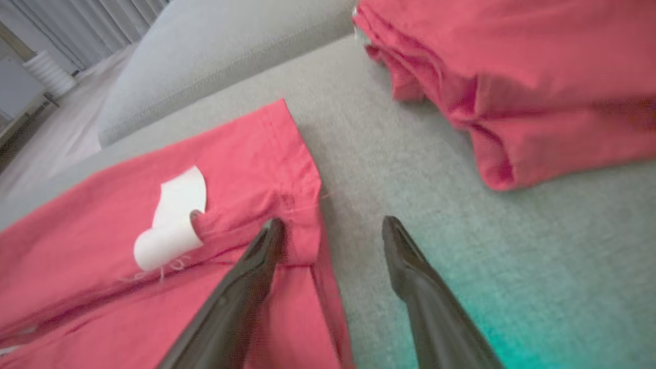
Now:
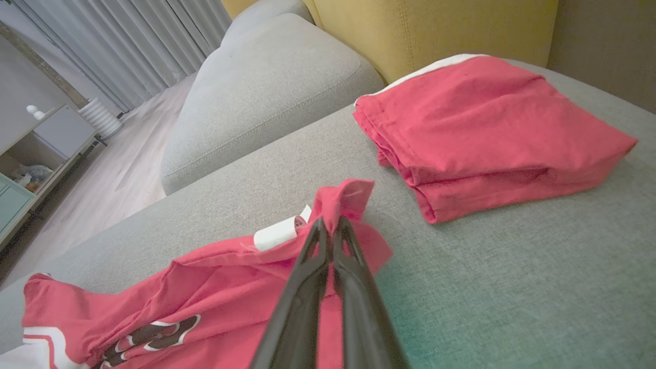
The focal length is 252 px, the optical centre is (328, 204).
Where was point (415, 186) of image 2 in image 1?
[473, 121]
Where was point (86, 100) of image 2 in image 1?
[33, 53]
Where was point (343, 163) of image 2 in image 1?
[333, 101]
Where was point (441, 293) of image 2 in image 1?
[530, 324]
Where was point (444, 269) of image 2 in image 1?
[530, 274]
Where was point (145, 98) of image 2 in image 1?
[105, 55]
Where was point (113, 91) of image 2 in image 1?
[66, 44]
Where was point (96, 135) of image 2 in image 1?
[46, 94]
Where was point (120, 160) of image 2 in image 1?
[72, 122]
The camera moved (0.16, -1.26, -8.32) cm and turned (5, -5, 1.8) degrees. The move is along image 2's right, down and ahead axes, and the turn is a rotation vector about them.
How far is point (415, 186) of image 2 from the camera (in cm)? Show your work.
In image 1: (473, 121)
Lens distortion: small
Corrected for the turn = (473, 121) rotated by (-5, 5, -1.8) degrees = (497, 136)
Shift in x = 497 − 415 = 82 px
Pixels from centre = 497 − 328 = 169 px
Depth = (focal length × move right − pixels from centre × move ahead) ÷ shift = (252 × 0.16 − 169 × (-8.32)) ÷ 82 = (40.32 − (-1406.08)) ÷ 82 = 1446.4 ÷ 82 = 17.6 cm
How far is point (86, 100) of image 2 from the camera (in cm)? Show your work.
In image 1: (33, 53)
Lens distortion: too large to triangulate
Depth by eye ≈ 250.5 cm
